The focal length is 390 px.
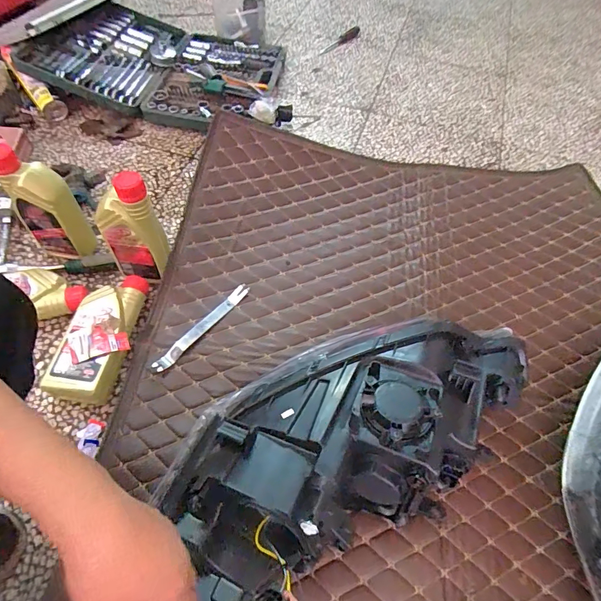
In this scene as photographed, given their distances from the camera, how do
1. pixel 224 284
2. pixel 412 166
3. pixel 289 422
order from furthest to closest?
pixel 412 166, pixel 224 284, pixel 289 422

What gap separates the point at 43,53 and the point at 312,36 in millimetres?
884

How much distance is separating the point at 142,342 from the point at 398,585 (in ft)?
1.858

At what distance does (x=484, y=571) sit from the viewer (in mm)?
568

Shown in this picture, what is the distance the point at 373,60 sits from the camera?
1358 millimetres

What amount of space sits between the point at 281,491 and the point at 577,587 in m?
0.480

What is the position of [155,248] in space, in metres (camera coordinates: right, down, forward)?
(-0.267, -0.095, 0.723)

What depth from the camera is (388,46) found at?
1420 millimetres

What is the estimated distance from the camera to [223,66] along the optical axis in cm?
119.8

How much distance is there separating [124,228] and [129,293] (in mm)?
125

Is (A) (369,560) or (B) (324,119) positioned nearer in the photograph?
(A) (369,560)

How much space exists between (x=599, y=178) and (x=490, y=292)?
577 mm

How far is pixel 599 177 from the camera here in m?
1.089

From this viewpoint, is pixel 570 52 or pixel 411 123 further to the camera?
pixel 570 52

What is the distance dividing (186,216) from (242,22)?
2.819ft

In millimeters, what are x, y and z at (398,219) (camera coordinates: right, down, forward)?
(236, -196, 955)

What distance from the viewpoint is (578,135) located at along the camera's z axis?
1191 mm

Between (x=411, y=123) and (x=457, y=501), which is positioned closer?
(x=457, y=501)

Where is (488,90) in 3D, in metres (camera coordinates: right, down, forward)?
(0.614, -0.688, 1.300)

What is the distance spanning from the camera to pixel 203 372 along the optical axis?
0.704 m

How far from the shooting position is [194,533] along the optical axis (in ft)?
1.583

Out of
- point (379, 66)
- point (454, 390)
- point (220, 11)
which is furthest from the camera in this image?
point (220, 11)

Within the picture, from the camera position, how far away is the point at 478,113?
1.229m
